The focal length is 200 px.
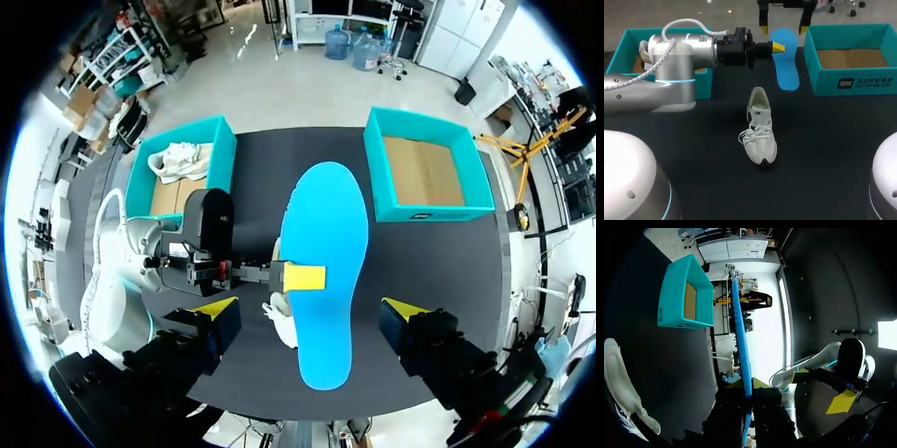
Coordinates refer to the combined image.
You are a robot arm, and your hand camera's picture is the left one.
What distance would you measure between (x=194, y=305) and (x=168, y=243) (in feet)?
1.417

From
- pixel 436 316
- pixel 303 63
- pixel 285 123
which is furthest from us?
pixel 303 63

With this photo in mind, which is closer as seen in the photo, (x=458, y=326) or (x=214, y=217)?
(x=214, y=217)

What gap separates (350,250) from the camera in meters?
0.188

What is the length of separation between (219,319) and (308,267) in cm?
10.5

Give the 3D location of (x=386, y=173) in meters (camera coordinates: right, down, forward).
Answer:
(0.173, -0.129, 0.416)

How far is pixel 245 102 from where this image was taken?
155.3 cm

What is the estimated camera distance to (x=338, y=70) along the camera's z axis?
1643 millimetres

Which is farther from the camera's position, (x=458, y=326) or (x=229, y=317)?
(x=458, y=326)

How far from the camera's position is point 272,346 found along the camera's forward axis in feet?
1.549

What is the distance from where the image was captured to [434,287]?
0.487 m

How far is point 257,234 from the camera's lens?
1.735 feet

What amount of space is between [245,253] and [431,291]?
55.4cm

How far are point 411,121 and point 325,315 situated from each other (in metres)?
0.584

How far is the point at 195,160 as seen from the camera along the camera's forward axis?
495 millimetres

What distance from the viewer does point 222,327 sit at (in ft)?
0.257

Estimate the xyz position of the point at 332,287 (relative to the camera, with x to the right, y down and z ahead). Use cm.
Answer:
(2.1, 5.6, 18.2)

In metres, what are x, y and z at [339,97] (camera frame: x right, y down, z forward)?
(0.272, -1.266, 1.555)

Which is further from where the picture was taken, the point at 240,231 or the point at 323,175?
the point at 240,231

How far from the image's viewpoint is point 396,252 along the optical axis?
0.510m

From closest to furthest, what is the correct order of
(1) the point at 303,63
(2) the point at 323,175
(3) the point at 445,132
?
(2) the point at 323,175 < (3) the point at 445,132 < (1) the point at 303,63

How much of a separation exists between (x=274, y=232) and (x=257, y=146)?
0.965 feet

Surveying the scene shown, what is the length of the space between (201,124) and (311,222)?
0.522 meters
